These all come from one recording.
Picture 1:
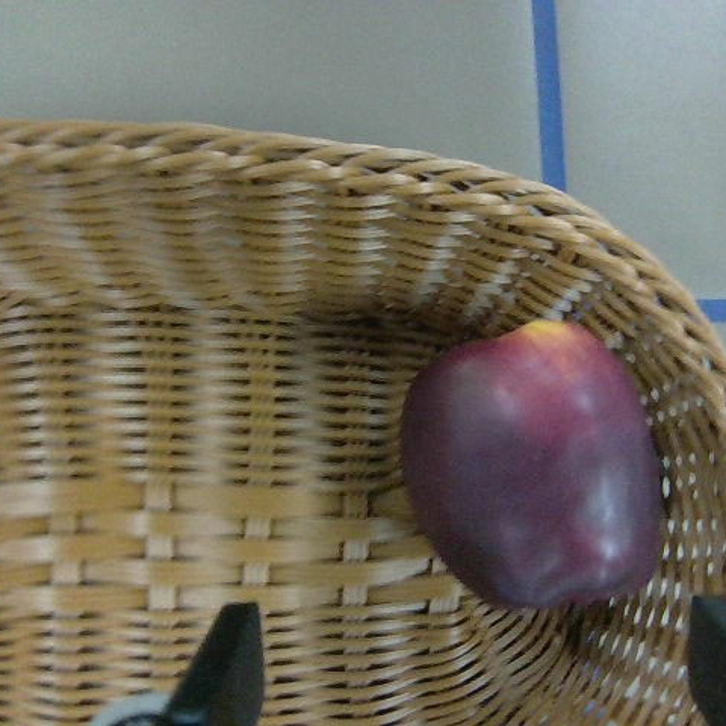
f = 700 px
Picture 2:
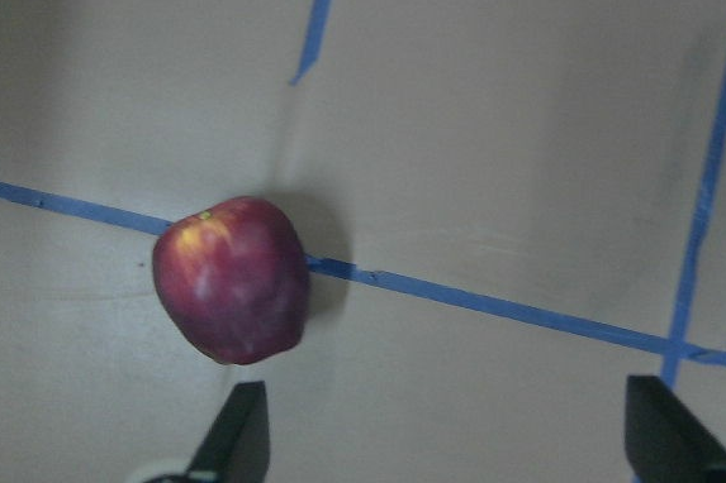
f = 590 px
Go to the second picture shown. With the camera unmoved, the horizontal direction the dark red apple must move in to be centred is right.
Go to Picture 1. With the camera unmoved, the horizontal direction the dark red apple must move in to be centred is left.
